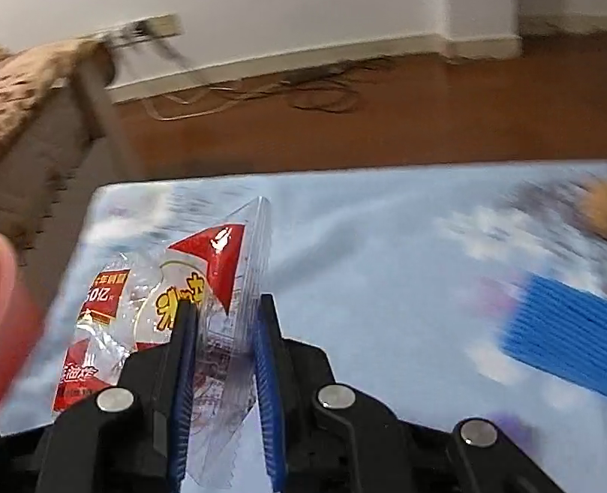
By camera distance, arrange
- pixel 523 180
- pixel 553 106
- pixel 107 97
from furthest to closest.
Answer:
pixel 553 106 → pixel 107 97 → pixel 523 180

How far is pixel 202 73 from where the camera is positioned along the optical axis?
5.437 ft

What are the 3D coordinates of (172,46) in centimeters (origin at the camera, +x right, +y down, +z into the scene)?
(-48.7, -76.4, 160.3)

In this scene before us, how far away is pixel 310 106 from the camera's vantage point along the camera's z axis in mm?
1457

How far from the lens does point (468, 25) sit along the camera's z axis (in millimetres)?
1450

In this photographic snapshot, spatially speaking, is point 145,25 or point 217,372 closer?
point 217,372

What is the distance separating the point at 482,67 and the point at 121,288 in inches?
65.44

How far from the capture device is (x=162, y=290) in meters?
0.136

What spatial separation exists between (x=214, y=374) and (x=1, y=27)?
80.57 inches

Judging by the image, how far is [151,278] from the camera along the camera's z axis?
0.463 feet

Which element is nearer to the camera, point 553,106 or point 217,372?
point 217,372

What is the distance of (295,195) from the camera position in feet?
1.115

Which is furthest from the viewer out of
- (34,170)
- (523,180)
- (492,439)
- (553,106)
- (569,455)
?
(553,106)

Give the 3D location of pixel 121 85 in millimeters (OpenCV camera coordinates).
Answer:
(-732, -653, 1691)

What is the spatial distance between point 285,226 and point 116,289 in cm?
18.8

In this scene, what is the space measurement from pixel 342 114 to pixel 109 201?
1127 mm

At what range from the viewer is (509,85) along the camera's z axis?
139.4 centimetres

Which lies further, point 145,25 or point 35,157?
point 145,25

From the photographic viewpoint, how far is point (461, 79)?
1457 millimetres

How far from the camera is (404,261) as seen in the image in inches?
11.42

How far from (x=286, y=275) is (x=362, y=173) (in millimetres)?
100

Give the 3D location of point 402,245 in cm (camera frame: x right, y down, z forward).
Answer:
(6.5, 0.0, 29.9)
